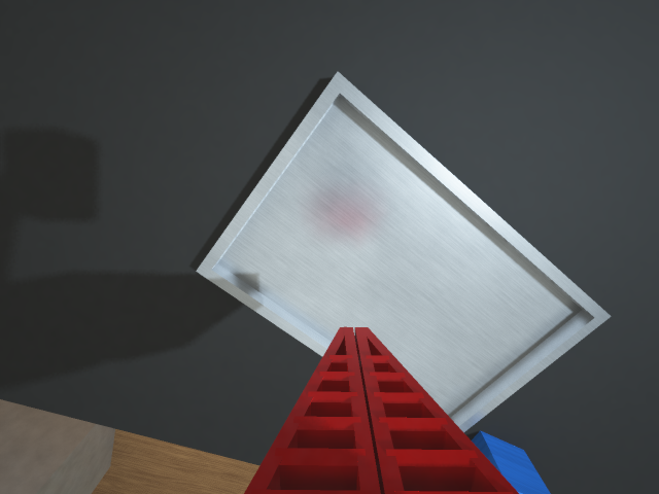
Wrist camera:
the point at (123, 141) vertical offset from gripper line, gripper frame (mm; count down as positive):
-73
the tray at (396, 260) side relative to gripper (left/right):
right
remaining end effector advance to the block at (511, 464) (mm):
60
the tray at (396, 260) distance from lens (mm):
192
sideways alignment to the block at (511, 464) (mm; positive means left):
-121
